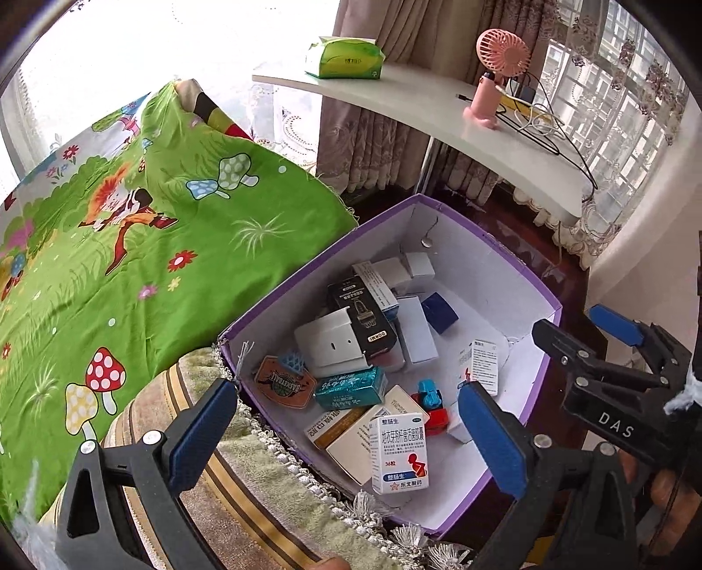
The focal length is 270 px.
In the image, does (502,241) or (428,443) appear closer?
(428,443)

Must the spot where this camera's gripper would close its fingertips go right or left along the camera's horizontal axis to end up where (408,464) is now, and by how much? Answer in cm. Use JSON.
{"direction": "right", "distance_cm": 5.0}

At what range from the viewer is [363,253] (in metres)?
0.319

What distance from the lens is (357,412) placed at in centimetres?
25.8

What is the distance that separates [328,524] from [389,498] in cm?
17.6

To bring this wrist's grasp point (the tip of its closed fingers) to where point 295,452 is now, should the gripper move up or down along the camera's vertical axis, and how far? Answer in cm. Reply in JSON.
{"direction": "down", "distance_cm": 6.7}

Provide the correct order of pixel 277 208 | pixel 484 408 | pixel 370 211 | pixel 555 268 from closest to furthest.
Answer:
pixel 484 408
pixel 277 208
pixel 370 211
pixel 555 268

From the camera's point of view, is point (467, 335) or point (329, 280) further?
point (467, 335)

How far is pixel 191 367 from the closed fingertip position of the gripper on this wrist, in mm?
122

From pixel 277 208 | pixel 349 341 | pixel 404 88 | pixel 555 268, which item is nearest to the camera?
pixel 349 341

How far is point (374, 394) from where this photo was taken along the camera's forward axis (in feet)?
0.790

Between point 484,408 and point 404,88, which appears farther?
point 404,88

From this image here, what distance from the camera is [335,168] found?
95.9cm

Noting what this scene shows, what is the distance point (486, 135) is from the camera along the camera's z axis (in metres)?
0.297

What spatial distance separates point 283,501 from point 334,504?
0.032 m

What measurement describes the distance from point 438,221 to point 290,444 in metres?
0.314

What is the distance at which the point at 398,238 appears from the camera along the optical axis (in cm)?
37.6

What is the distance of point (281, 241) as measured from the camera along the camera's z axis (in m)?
0.268

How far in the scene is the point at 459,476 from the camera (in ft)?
0.706

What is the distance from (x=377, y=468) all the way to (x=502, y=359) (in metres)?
0.251

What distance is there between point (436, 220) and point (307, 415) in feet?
0.958

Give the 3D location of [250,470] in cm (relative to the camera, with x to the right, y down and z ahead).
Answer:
(-5.1, 8.9, 11.7)

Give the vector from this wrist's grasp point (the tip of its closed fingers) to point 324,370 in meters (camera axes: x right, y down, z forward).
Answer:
(-0.023, 0.038, 0.151)

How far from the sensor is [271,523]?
9.5cm

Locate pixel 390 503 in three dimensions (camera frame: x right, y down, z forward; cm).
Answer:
(4.9, 22.1, 23.5)

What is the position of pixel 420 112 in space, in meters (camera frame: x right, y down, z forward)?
(0.105, -0.268, 0.302)

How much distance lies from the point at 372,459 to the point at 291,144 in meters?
0.990
